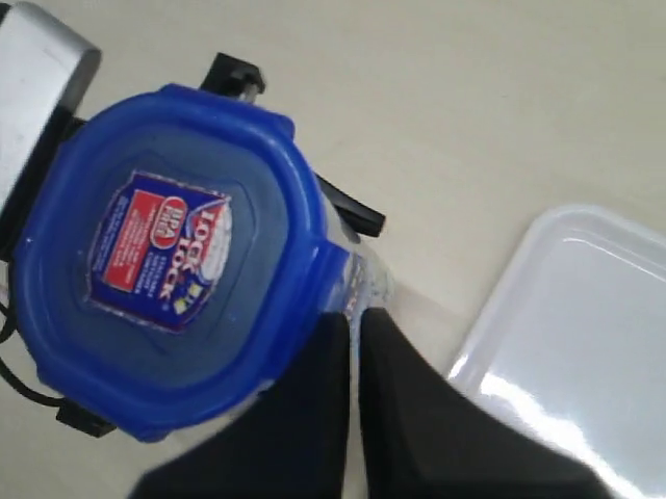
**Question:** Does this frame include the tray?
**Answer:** yep

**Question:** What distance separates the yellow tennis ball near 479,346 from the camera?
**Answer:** I can't tell, because I don't see any yellow tennis ball.

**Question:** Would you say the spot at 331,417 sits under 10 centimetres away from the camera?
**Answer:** yep

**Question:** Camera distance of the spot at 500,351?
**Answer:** about 29 centimetres

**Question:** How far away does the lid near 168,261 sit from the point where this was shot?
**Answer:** about 12 centimetres

